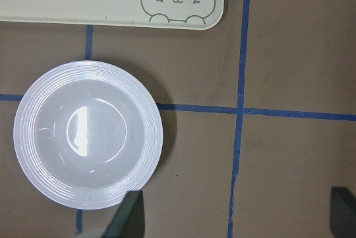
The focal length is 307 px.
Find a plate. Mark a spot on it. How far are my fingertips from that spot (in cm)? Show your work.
Where the fingertips would meet: pixel (234, 195), depth: about 16.0 cm
Plate: pixel (88, 134), depth: about 48.0 cm
Ahead = object depth - fingertip depth = 48.0 - 16.0 = 32.0 cm
Right of the fingertips: about -20.5 cm
Down from the fingertips: about 2.0 cm
Total distance = sqrt(ahead^2 + right^2 + down^2) = sqrt(32.0^2 + (-20.5)^2 + 2.0^2) = 38.1 cm
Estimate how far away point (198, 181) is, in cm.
49.1
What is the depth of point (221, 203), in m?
0.492
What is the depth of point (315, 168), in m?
0.491
